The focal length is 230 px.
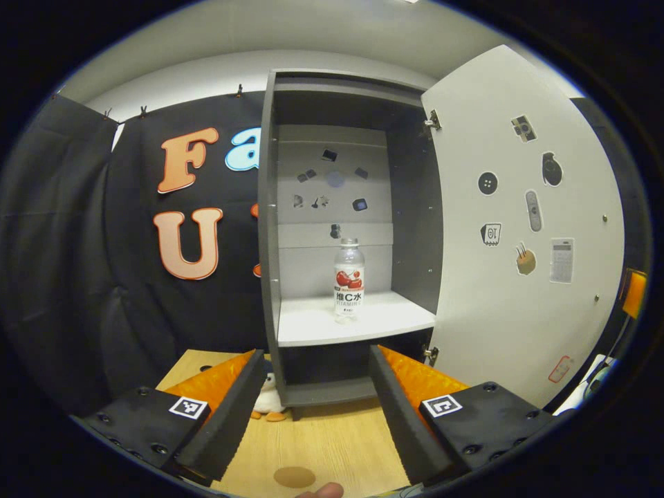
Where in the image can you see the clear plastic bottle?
[350, 279]

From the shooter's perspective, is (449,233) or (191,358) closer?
(449,233)

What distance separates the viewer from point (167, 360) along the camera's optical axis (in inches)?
28.22

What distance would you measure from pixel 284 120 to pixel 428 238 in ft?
1.82

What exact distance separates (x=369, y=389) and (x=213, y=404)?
0.49 meters

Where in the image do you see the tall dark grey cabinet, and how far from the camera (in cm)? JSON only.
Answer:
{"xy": [344, 207], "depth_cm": 65.8}

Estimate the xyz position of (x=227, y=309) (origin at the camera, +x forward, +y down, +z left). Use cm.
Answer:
(78.2, 27.7, 41.6)

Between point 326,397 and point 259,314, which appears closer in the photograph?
point 326,397

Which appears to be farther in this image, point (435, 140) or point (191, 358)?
point (191, 358)

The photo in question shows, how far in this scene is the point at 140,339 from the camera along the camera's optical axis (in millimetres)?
642

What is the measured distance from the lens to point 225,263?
0.77 meters

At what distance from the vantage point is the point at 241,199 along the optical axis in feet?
2.55

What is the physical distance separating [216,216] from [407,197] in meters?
0.68

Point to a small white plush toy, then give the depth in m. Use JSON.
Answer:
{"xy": [270, 401], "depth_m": 0.421}

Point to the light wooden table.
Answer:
(324, 443)

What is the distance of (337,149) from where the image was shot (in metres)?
0.64

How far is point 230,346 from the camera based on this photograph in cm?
79.6

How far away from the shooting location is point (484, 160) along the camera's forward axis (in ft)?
0.93

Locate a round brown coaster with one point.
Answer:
(294, 476)

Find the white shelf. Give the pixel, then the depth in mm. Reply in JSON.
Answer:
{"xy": [317, 325], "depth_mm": 430}

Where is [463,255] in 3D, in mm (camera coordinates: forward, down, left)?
(365, 13, -250)

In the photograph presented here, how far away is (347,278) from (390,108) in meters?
0.49

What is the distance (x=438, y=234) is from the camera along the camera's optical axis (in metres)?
0.45
